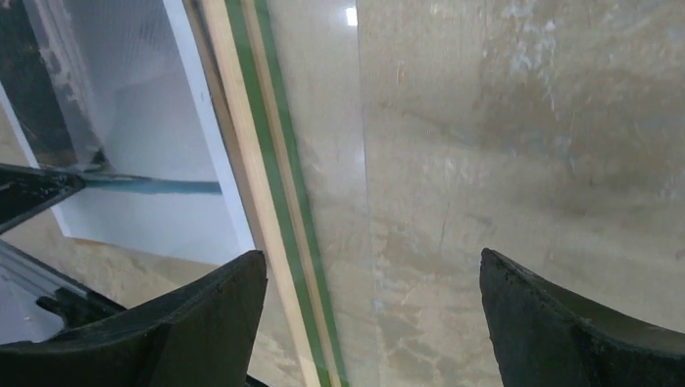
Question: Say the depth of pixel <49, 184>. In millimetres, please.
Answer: 310 millimetres.

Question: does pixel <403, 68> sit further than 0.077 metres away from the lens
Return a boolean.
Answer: True

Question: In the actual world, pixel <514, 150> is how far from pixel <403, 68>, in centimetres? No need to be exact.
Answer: 6 centimetres.

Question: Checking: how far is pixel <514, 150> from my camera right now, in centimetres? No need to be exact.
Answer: 16 centimetres.

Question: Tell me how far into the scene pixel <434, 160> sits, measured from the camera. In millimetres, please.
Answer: 182 millimetres.

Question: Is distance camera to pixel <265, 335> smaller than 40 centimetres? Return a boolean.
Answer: True

